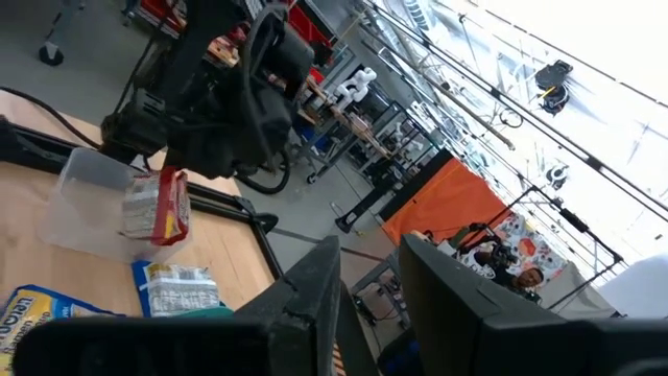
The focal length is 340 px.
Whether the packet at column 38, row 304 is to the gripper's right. No
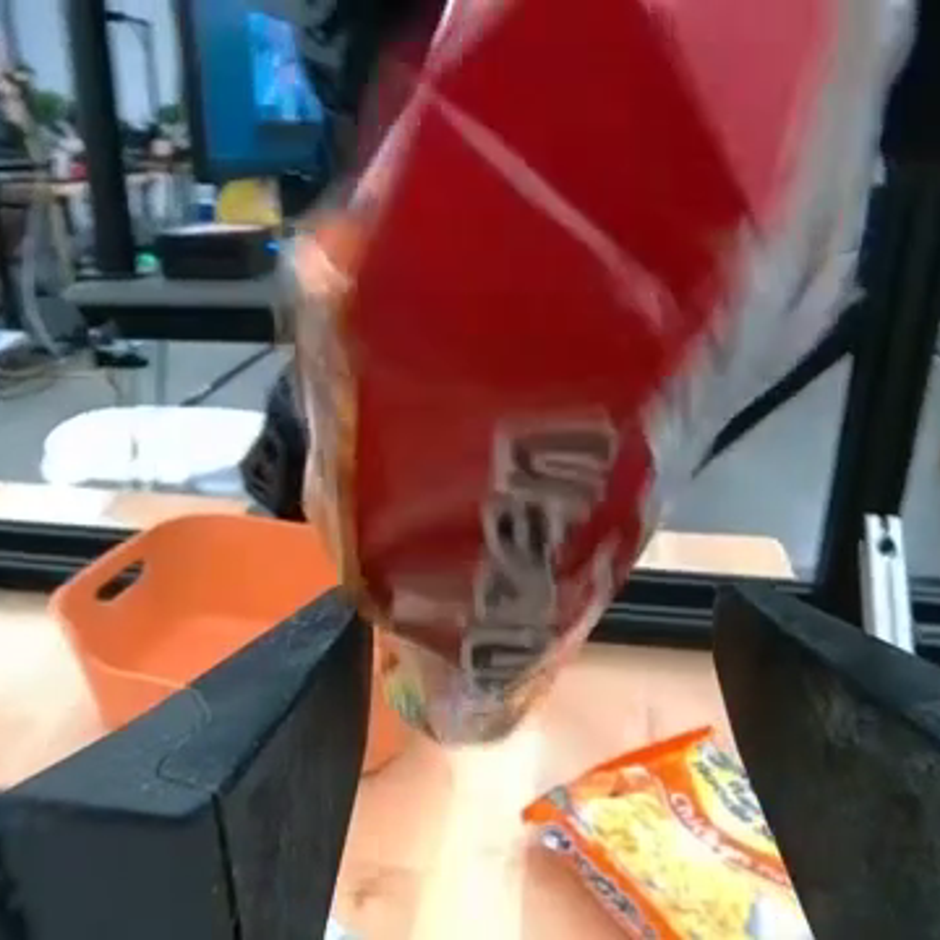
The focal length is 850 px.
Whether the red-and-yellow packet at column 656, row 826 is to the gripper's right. Yes
